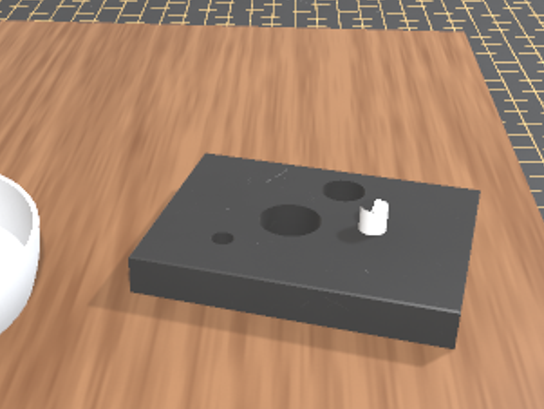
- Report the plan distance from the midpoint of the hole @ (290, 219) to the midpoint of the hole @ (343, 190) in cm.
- 2.6cm.
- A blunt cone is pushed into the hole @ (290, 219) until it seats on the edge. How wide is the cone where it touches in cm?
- 1.9cm.
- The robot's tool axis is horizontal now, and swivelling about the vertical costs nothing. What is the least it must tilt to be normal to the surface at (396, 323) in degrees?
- 0°.
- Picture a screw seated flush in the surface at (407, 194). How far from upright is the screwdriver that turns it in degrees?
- 0°.
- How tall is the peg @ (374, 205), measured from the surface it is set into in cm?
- 0.8cm.
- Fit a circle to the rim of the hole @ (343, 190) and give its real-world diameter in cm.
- 1.4cm.
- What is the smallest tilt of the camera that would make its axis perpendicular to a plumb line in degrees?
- 29°.
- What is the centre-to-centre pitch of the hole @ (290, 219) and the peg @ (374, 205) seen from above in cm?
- 2.4cm.
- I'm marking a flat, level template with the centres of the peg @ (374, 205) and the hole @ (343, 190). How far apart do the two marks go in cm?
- 2.4cm.
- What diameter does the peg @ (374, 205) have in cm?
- 0.8cm.
